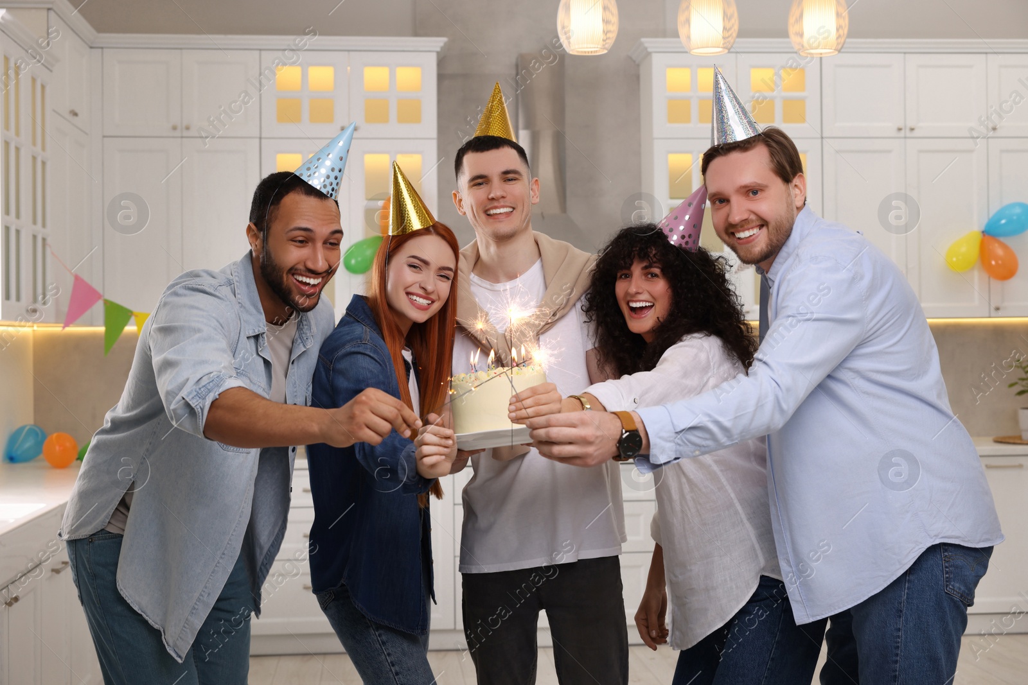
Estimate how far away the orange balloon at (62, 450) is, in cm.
346.7
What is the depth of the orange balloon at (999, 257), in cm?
382.6
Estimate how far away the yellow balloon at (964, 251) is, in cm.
382.8
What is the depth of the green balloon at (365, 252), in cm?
376.6
